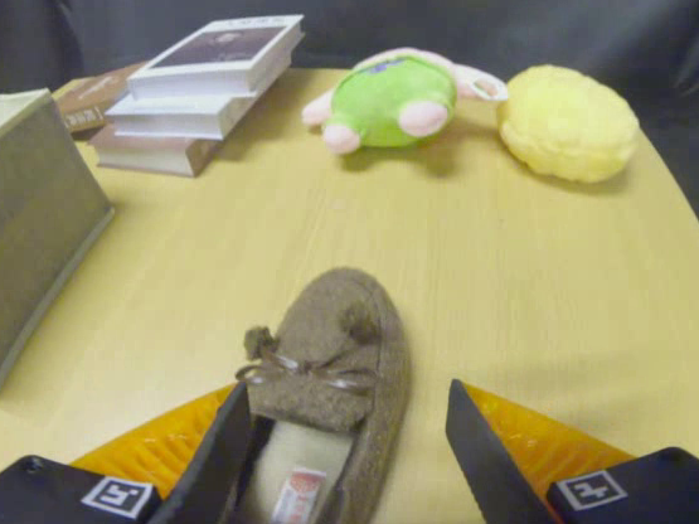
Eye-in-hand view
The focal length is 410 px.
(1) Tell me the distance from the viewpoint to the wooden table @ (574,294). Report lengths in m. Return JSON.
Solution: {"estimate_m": 0.315}
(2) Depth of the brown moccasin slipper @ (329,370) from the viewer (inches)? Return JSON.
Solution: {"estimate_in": 8.2}
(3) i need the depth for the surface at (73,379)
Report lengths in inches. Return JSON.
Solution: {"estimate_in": 10.8}
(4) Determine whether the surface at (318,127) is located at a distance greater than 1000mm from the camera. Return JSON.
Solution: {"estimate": false}
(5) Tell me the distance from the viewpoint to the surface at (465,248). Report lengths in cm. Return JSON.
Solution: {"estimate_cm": 35.9}
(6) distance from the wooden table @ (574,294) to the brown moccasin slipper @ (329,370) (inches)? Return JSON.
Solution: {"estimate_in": 9.1}
